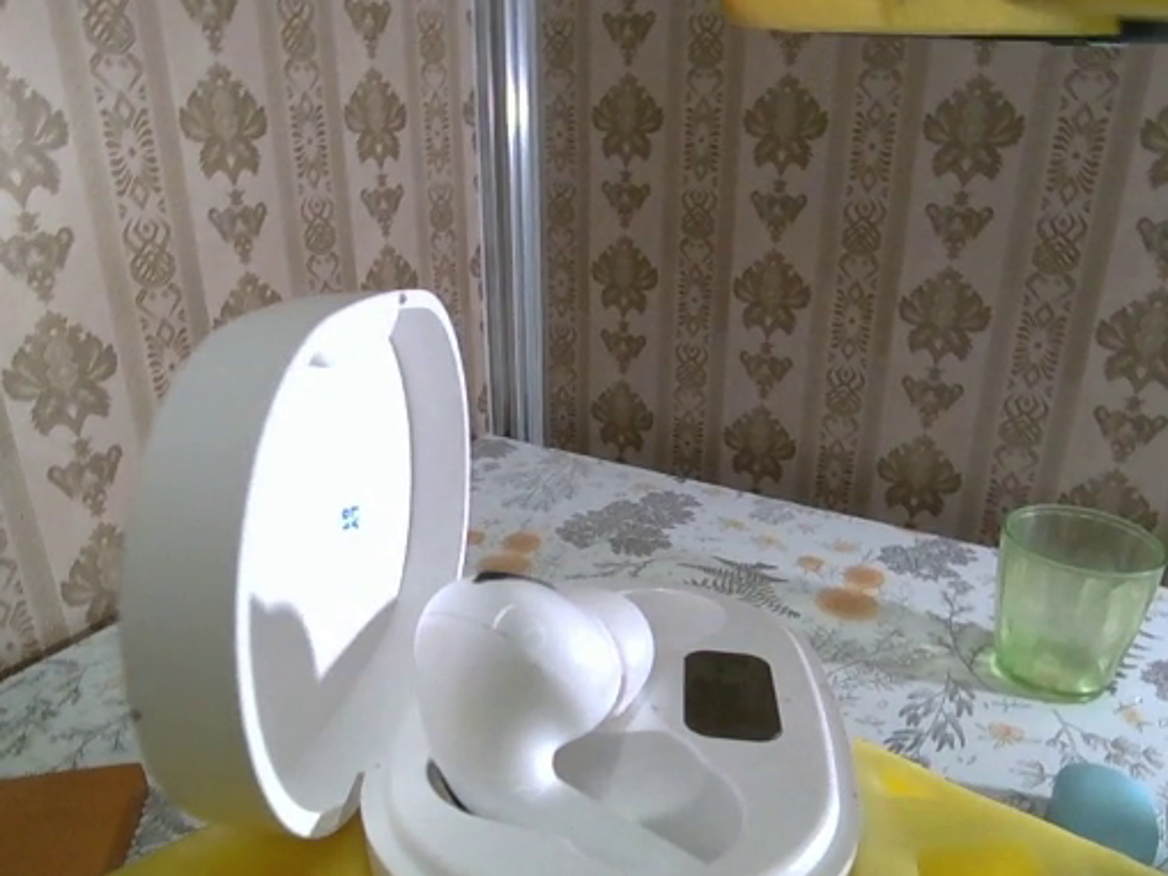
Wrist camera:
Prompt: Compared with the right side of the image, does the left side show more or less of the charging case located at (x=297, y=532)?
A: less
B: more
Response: B

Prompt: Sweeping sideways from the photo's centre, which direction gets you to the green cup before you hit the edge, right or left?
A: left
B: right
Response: B

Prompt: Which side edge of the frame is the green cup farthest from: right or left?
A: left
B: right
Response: A

